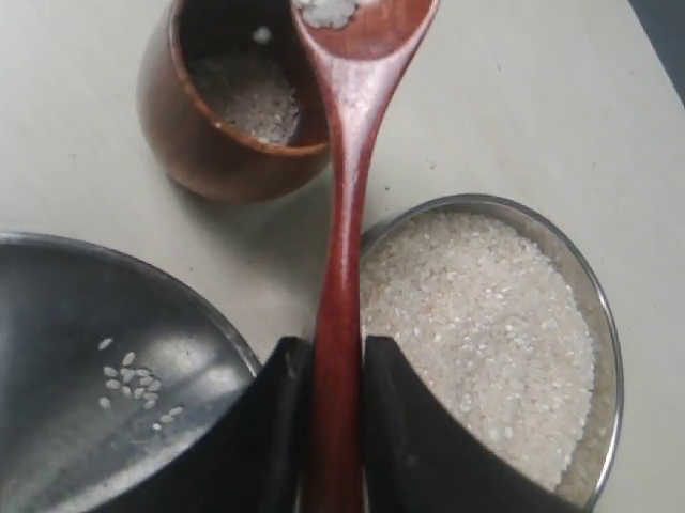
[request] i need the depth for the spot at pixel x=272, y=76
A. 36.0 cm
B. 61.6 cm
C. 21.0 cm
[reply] C
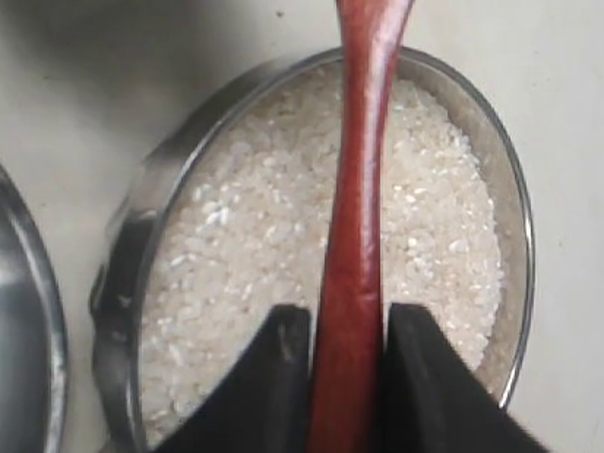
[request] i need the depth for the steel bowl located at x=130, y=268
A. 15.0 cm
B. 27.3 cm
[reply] A
